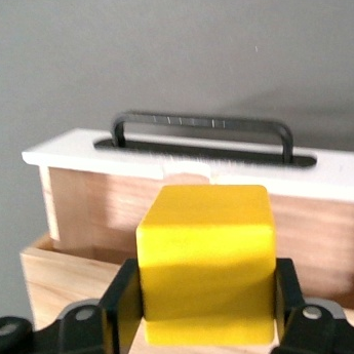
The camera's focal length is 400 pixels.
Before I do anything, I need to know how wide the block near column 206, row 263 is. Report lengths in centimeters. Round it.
roughly 5 cm
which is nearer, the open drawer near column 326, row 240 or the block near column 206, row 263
The block.
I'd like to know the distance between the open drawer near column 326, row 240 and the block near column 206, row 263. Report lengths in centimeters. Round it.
Looks like 25 cm.
